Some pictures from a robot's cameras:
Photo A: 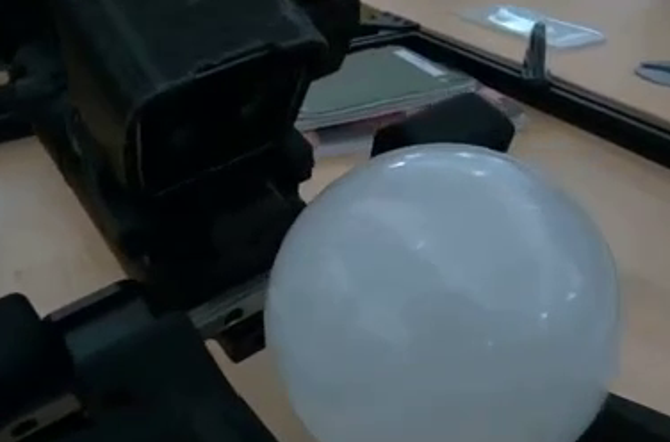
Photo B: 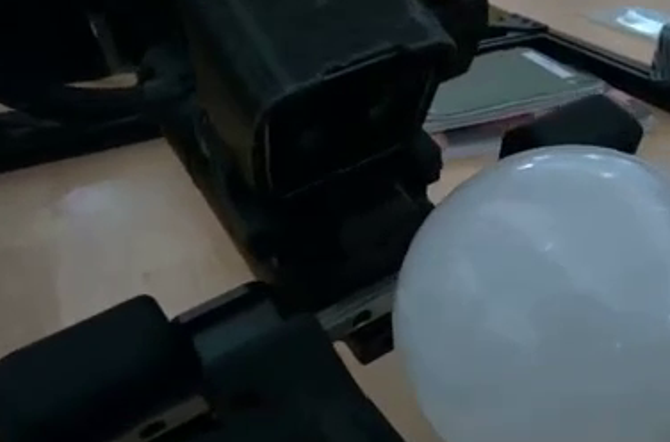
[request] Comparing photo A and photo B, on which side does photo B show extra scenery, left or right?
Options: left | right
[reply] left
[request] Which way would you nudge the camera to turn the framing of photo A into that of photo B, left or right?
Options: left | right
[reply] left
